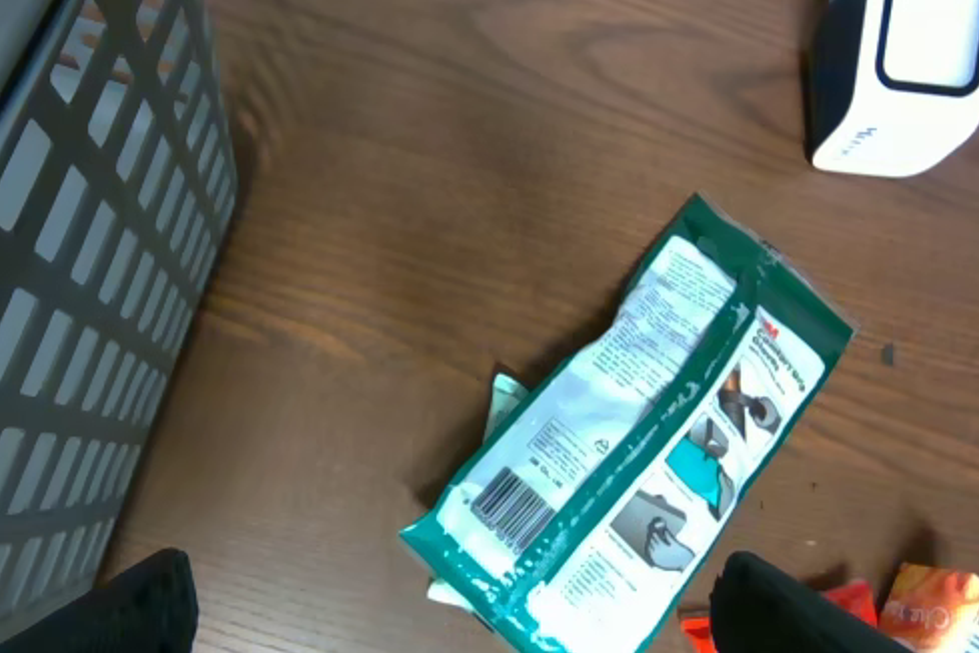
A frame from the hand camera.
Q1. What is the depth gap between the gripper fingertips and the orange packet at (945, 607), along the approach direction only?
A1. 18.5 centimetres.

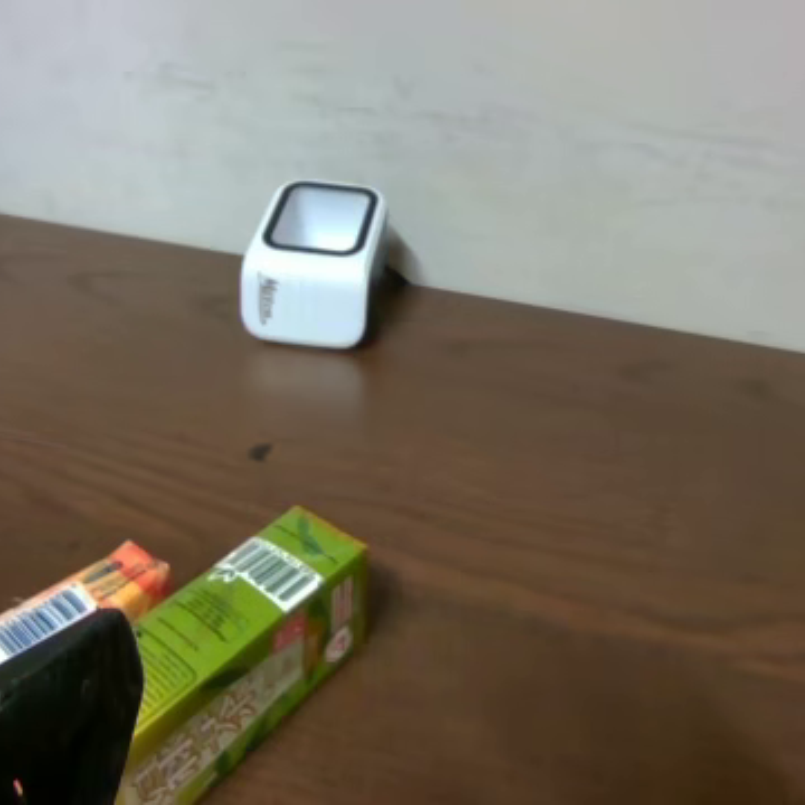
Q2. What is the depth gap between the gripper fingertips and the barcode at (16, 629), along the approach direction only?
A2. 9.8 centimetres.

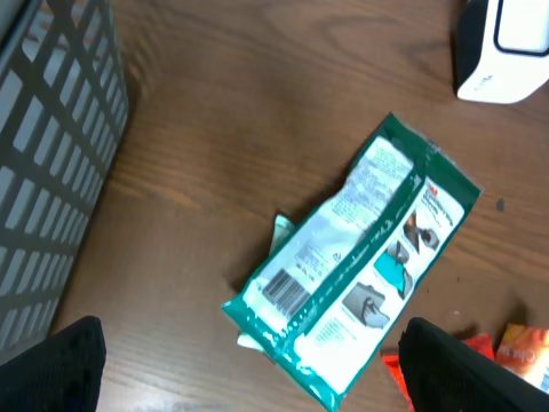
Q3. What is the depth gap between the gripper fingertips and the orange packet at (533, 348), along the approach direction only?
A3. 18.4 centimetres.

